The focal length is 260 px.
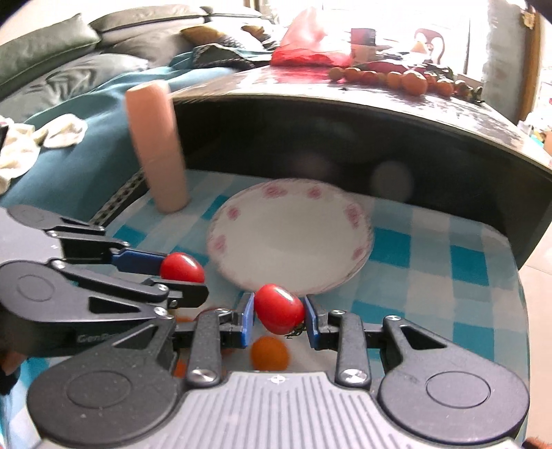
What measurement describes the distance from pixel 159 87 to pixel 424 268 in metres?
0.358

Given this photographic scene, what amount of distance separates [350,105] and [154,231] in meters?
0.289

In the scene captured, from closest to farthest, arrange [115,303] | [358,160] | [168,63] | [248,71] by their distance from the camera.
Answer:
[115,303] → [358,160] → [248,71] → [168,63]

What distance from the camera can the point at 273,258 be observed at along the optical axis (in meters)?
0.271

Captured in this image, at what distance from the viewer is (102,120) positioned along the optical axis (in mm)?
284

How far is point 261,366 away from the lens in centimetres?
17.8

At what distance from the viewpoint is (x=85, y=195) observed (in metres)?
0.271

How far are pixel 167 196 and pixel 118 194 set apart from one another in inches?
3.53

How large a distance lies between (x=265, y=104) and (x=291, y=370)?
0.290 metres

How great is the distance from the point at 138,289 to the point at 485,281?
12.96 inches

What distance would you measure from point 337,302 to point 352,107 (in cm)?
20.6

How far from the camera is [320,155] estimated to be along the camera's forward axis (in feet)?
1.034

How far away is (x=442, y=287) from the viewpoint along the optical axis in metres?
0.228

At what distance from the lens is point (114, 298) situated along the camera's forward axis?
0.340 feet

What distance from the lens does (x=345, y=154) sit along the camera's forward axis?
299 millimetres

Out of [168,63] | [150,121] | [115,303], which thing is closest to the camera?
[115,303]

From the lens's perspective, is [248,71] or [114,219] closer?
[114,219]

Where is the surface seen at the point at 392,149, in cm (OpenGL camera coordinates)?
(13.6, 10.6, -26.8)

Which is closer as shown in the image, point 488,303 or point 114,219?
point 488,303

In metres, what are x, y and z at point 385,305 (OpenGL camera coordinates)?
(0.104, -0.062, -0.225)

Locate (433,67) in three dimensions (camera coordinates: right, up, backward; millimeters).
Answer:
(478, 526, -541)

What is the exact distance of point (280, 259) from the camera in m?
0.269

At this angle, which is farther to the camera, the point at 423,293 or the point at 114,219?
the point at 114,219
